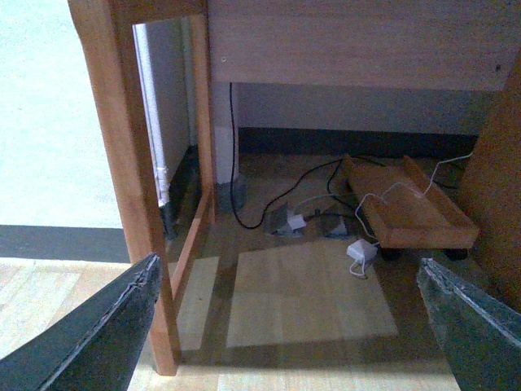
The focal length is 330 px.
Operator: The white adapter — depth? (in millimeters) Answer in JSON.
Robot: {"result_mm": 876}
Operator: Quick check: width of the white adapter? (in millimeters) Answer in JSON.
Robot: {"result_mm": 62}
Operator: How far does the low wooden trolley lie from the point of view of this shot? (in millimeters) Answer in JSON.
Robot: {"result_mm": 916}
